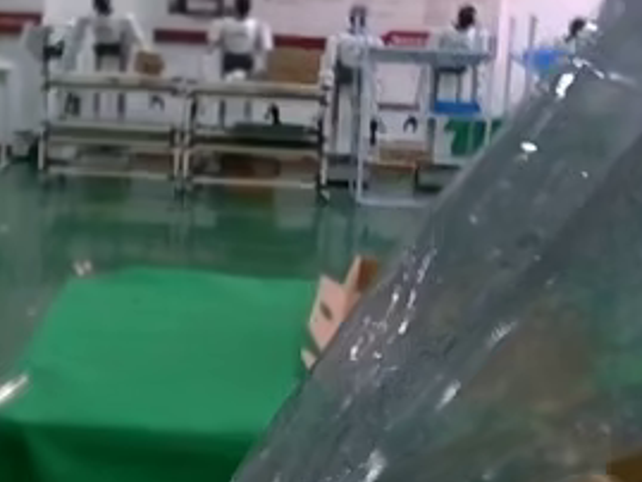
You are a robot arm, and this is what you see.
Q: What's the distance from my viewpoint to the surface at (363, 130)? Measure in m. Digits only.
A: 7.52
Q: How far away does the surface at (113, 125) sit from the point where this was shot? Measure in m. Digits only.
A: 7.45
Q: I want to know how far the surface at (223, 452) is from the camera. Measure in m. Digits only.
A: 0.83
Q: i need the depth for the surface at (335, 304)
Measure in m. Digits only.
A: 1.11
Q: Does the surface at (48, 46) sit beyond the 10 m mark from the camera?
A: no
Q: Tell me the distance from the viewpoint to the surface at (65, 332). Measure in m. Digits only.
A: 1.06
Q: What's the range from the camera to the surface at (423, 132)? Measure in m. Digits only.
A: 7.91
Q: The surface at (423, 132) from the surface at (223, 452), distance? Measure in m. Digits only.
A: 7.22
